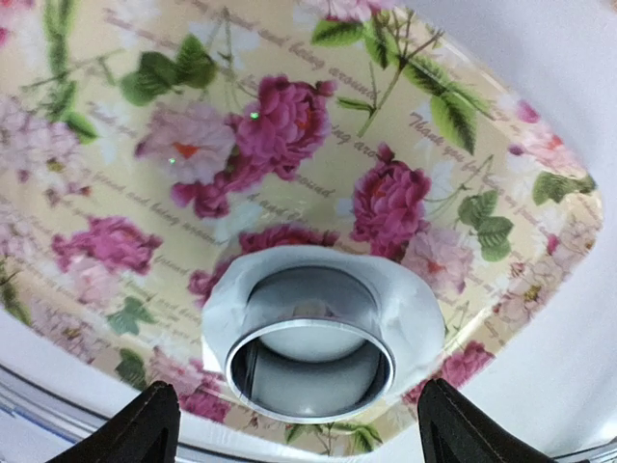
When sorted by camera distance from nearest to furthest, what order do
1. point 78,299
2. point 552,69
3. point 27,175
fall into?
point 552,69 → point 27,175 → point 78,299

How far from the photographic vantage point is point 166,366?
0.168 m

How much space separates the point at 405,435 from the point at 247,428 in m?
0.112

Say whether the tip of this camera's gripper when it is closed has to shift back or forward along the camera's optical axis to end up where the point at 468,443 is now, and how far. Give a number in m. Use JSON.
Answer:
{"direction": "back", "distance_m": 0.031}

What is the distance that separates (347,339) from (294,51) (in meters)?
0.111

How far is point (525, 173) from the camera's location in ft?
0.364

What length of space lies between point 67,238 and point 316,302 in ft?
0.393

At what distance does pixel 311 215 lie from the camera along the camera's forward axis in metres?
0.121

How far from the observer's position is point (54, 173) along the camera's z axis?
116 millimetres

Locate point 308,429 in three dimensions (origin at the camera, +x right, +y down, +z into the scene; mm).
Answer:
(5, 127, 189)

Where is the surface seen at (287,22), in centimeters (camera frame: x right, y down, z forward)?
(-0.4, -6.7, 9.2)

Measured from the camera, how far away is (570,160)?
0.109 metres

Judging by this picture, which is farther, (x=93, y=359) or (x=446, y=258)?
(x=93, y=359)

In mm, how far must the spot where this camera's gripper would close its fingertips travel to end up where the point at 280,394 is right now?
45

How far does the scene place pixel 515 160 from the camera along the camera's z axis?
0.109 meters

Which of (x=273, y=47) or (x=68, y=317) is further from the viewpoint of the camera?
(x=68, y=317)

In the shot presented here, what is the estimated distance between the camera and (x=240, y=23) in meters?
0.093

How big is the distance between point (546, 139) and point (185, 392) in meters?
0.223

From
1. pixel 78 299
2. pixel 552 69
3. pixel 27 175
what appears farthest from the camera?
pixel 78 299

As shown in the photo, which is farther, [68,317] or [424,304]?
[68,317]

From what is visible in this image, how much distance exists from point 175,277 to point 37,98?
0.101m

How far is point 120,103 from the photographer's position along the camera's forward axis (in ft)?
0.340

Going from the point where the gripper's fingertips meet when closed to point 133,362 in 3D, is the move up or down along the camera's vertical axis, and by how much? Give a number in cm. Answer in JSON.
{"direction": "down", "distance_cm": 2.4}

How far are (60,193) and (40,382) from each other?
0.668ft

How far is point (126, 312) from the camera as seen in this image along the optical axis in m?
0.149

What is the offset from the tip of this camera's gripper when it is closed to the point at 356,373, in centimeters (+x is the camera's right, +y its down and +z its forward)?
(2.1, 0.9, 3.9)

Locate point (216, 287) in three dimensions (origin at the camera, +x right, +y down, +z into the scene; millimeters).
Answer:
(-36, 23, 137)
